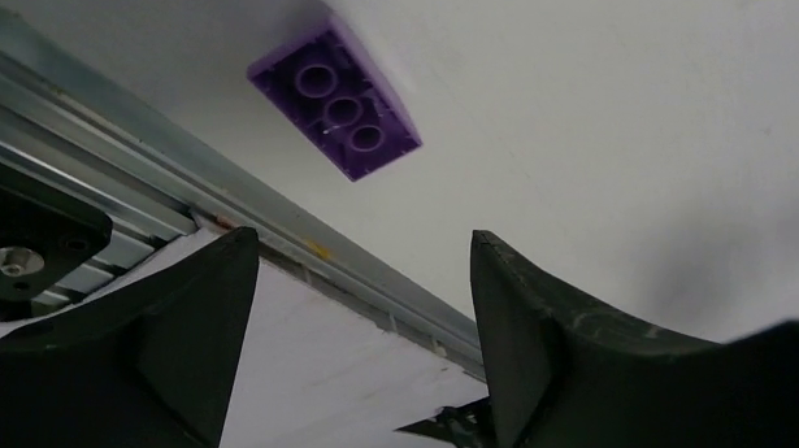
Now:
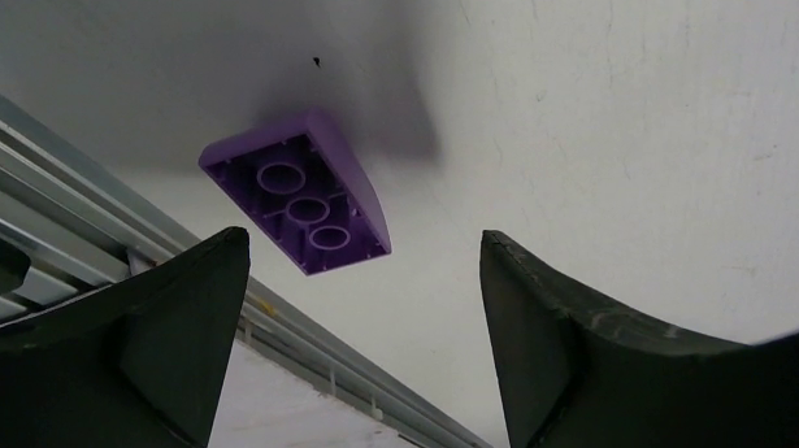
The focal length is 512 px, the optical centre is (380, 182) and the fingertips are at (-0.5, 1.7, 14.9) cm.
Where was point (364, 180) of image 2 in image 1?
[386, 82]
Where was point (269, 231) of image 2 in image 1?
[314, 139]
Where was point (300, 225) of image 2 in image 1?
[339, 129]
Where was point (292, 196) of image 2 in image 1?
[328, 99]
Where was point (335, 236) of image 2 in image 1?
[371, 137]
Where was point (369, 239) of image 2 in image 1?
[401, 134]
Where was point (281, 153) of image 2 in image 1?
[313, 55]
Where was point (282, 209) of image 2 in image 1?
[321, 116]
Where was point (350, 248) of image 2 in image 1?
[385, 147]
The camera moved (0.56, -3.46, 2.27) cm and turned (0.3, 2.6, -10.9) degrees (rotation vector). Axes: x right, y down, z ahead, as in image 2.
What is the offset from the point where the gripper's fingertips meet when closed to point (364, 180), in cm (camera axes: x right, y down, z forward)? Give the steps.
Same point in image 1: (386, 82)
Lens distortion: small
Corrected for the turn = (386, 82) rotated by (-0.3, -2.6, 10.9) degrees = (381, 86)
Shift in y = 86 - 180 = -94 px
Pixels from centre = 86 - 182 = -96 px
Depth = (focal length × move down - pixels from centre × move ahead) / shift = (512 × (-3.46) - (-96) × 2.27) / (-94) = (-1771.52 - (-217.92)) / (-94) = -1553.6 / (-94) = 16.5 cm
Right of the camera = (x - centre x) × depth / focal length = (364 - 380) × 16.5 / 512 = -0.5 cm
Down from the camera = (y - centre y) × depth / focal length = (180 - 182) × 16.5 / 512 = -0.1 cm
Offset = (right, down, depth) - fingertips = (-0.5, -0.1, 16.5) - (-0.5, 1.7, 14.9) = (0.0, -1.8, 1.6) cm
Between the fingers? no
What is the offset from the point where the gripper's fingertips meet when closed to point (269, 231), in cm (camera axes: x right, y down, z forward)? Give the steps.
Same point in image 1: (314, 139)
Lens distortion: small
Corrected for the turn = (314, 139) rotated by (-0.3, -2.6, 10.9) degrees = (300, 127)
Shift in y = 127 - 231 = -104 px
Pixels from centre = 127 - 182 = -55 px
Depth = (focal length × move down - pixels from centre × move ahead) / shift = (512 × (-3.46) - (-55) × 2.27) / (-104) = (-1771.52 - (-124.85)) / (-104) = -1646.67 / (-104) = 15.8 cm
Right of the camera = (x - centre x) × depth / focal length = (269 - 380) × 15.8 / 512 = -3.4 cm
Down from the camera = (y - centre y) × depth / focal length = (231 - 182) × 15.8 / 512 = 1.5 cm
Offset = (right, down, depth) - fingertips = (-3.4, 1.5, 15.8) - (-0.5, 1.7, 14.9) = (-2.9, -0.2, 0.9) cm
Between the fingers? maybe
